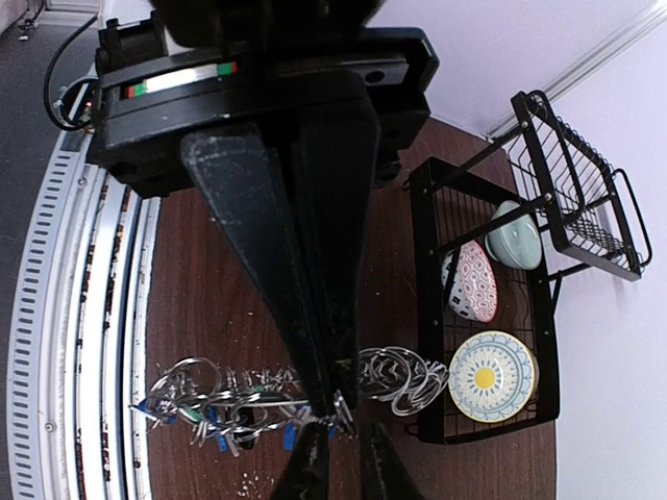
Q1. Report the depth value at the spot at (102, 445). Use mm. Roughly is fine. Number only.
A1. 262

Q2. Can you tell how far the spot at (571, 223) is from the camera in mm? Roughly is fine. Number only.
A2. 287

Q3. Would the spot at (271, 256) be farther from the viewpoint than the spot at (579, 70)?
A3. nope

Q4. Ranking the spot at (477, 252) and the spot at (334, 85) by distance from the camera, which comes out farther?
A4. spot at (477, 252)

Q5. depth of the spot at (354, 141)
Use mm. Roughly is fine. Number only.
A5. 79

